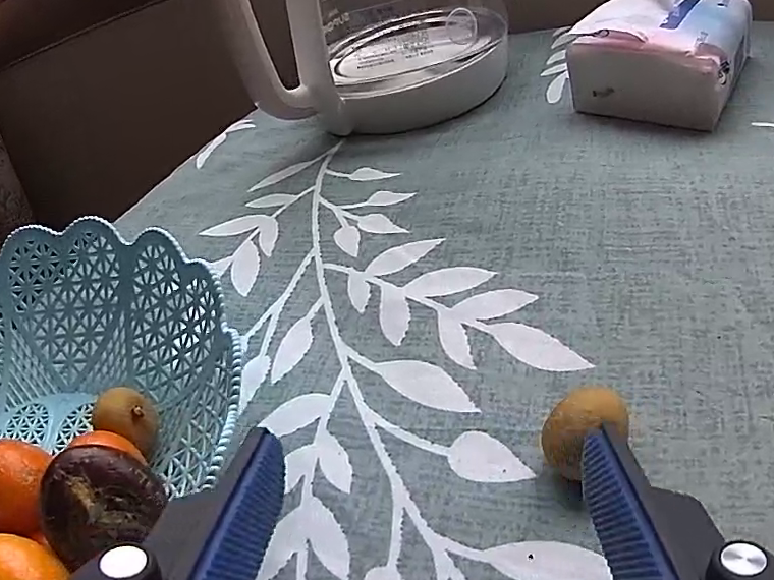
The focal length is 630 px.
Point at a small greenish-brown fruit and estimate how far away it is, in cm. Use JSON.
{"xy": [583, 411], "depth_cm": 17.3}
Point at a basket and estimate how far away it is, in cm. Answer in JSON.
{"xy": [11, 346], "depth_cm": 25.1}
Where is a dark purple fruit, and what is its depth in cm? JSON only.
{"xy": [102, 498], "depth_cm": 15.3}
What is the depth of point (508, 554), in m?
0.167
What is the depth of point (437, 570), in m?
0.167
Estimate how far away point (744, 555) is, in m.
0.073
